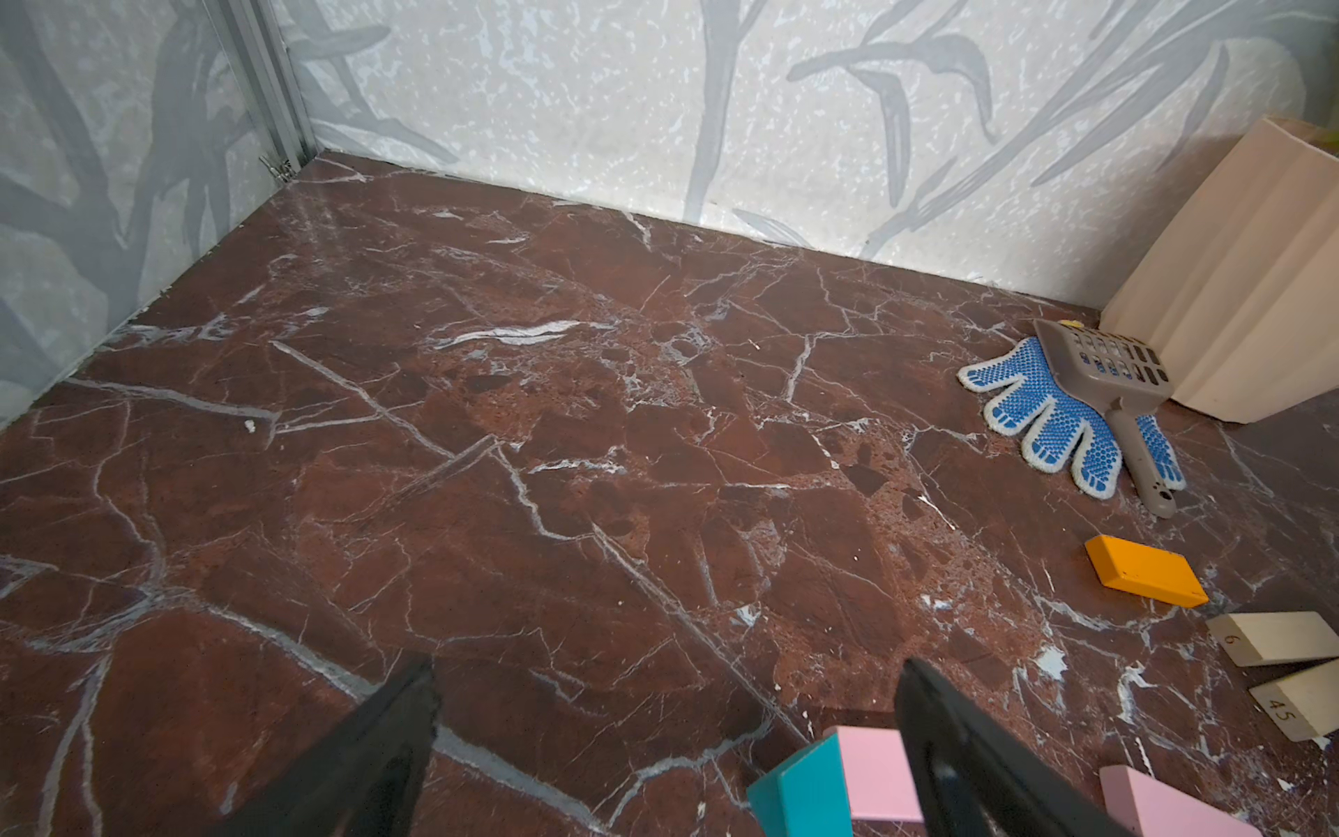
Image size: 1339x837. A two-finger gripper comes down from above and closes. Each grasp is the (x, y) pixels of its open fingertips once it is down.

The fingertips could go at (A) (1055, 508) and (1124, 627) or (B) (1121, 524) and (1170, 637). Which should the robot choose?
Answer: B

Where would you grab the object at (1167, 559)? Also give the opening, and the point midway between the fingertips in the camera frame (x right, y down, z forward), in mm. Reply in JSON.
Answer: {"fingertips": [[1112, 528], [1167, 626]], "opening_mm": 62, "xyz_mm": [304, 96, 302]}

